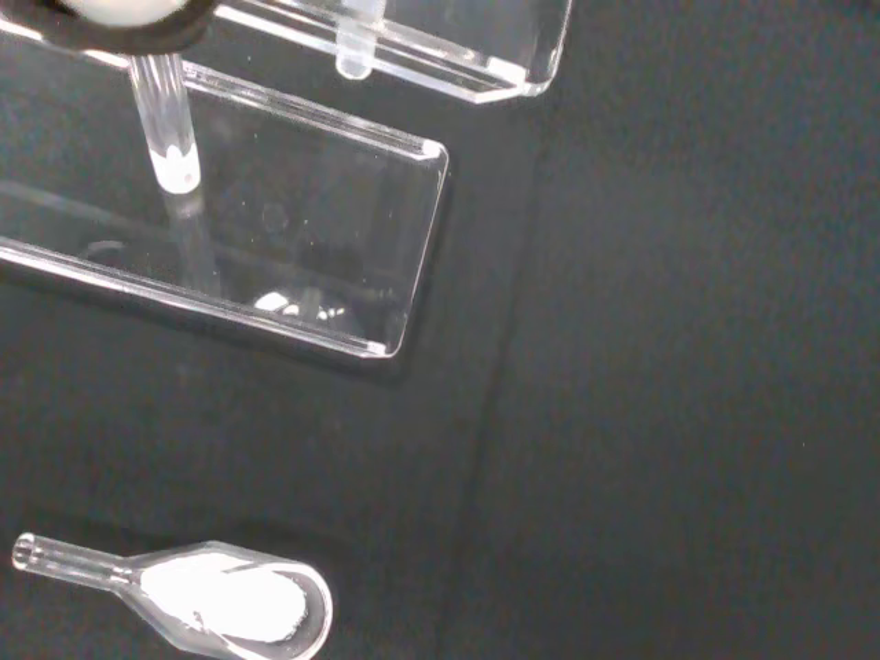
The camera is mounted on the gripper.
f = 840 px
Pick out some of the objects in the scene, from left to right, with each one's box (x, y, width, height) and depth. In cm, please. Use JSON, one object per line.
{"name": "clear plastic tray", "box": [0, 23, 448, 336], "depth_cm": 33.8}
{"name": "glass funnel with powder", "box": [12, 534, 321, 126], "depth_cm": 28.6}
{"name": "clear glass tube", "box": [12, 534, 119, 57], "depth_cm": 28.3}
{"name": "clear glass tube", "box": [129, 54, 72, 140], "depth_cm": 25.7}
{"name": "clear plastic tray", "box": [217, 0, 355, 103], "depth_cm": 15.9}

